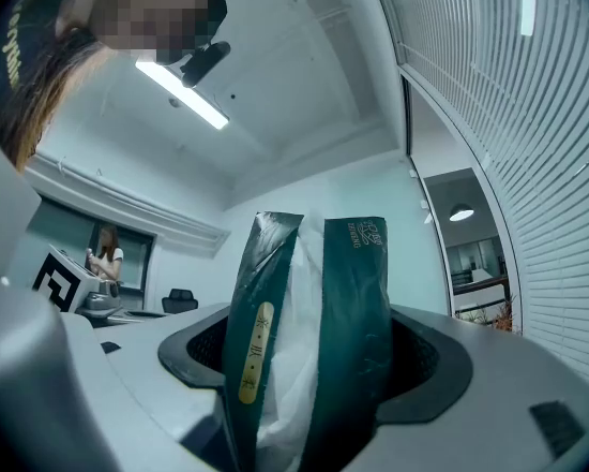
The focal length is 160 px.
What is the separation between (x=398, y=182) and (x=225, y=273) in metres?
2.762

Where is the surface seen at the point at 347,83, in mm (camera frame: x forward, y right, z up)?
(1479, 635, 1923)

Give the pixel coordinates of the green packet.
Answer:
(323,345)

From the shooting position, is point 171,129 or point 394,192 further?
point 171,129

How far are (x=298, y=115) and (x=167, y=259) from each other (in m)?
3.014

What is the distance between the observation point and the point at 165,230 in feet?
7.342

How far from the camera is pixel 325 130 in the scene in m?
2.273

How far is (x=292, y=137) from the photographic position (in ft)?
8.243

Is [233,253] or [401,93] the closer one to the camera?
[401,93]

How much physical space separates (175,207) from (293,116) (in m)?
2.394

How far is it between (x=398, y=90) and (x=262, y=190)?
7.546 ft

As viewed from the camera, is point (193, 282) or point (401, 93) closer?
point (401, 93)

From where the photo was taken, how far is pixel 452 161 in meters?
1.208

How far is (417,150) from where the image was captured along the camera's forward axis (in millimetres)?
1423

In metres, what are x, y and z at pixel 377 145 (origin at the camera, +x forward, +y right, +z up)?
(1.729, 1.051, 1.155)

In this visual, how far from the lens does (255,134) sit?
92.10 inches

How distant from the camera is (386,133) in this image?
170.5cm

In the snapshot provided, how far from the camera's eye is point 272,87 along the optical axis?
166.0cm
